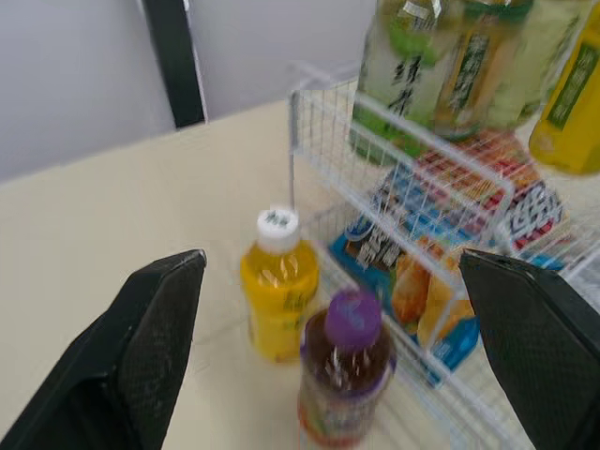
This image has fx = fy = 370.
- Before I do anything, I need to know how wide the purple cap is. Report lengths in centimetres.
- Somewhere near 3.0cm.
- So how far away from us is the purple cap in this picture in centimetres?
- Close to 19.3cm.
